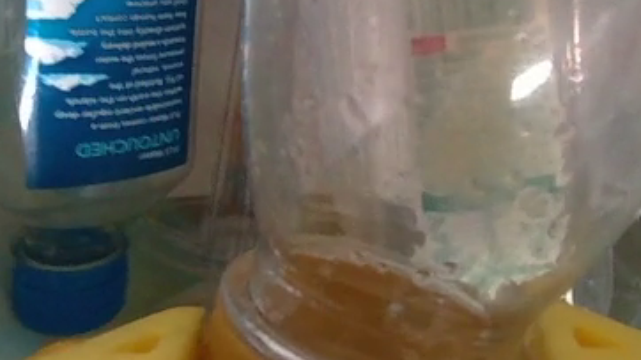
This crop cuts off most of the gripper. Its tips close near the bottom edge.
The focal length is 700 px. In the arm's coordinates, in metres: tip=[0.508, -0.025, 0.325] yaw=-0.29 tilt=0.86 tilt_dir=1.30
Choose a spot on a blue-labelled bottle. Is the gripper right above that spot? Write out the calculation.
Blue-labelled bottle: pixel (108, 2)
Spot straight below the gripper: (359, 343)
Offset right in the image ≈ -0.056 m
Offset up in the image ≈ 0.073 m
Image right, in the arm's axes = (cos(yaw), sin(yaw)) = (cos(-0.29), sin(-0.29)) = (0.958, -0.286)
Image up, in the arm's axes = (-sin(yaw), cos(yaw)) = (0.286, 0.958)
Move = offset right · image right + offset up · image up = -0.056 · (0.958, -0.286) + 0.073 · (0.286, 0.958) = (-0.033, 0.086) m
Goal = tip + move = (0.508, -0.025) + (-0.033, 0.086) = (0.475, 0.061) m
Distance to move = √((-0.033)² + 0.086²) = 0.092 m
Lined up (within 0.02 m)? 0.092 ≥ 0.02, so no
